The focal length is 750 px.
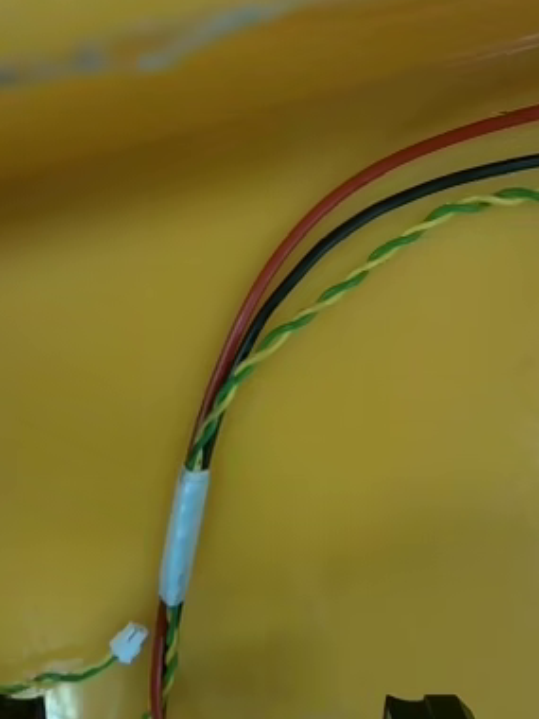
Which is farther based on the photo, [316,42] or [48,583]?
[48,583]

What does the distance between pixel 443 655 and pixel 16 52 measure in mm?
118

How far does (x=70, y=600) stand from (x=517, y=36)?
0.362ft

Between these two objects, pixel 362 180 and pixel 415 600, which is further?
pixel 415 600

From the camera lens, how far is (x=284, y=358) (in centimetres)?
11.5

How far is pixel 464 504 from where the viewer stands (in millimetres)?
124

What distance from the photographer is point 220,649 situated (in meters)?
0.128

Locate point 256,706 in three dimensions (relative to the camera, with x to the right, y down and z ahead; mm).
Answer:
(-2, 61, 132)

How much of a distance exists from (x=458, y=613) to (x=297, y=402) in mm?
48

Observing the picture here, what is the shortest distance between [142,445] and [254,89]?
5.6 centimetres

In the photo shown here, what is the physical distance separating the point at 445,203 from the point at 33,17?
6.3 centimetres

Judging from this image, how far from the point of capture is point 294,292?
11.3 centimetres

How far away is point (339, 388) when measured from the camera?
0.117 m

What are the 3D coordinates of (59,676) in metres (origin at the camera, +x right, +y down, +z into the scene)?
(-0.036, 0.055, 0.127)

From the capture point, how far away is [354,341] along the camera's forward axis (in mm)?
115

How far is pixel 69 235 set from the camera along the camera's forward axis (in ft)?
0.353

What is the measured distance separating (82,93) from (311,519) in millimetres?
74

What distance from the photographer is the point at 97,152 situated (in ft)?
0.344

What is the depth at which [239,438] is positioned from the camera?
118 millimetres

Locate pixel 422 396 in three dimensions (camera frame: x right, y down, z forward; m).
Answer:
(0.024, 0.006, 0.119)
